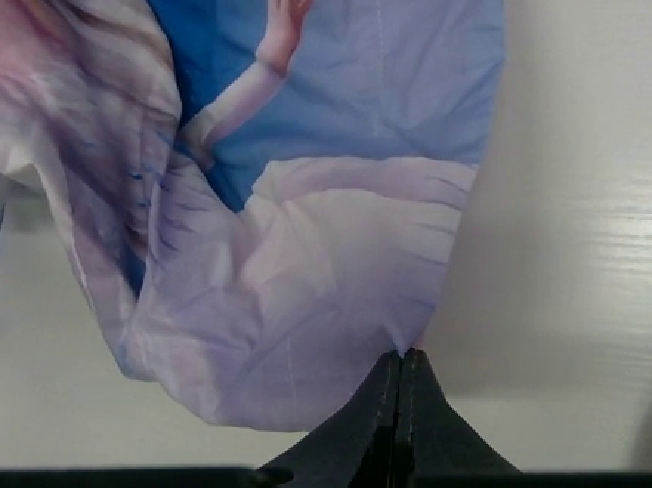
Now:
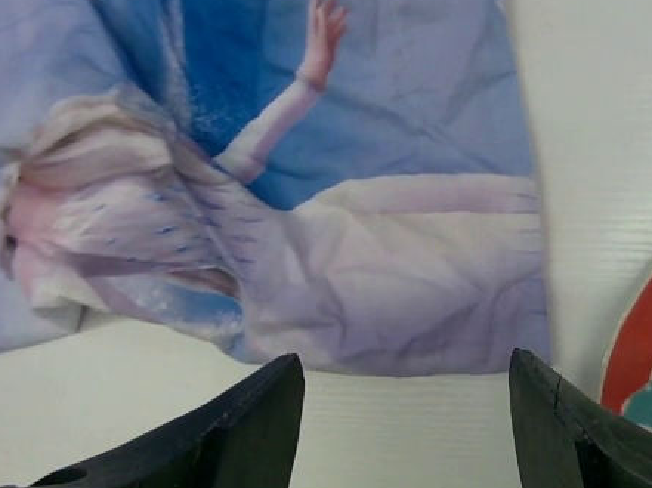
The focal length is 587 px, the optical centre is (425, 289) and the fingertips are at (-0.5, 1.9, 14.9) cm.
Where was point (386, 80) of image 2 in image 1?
[358, 70]
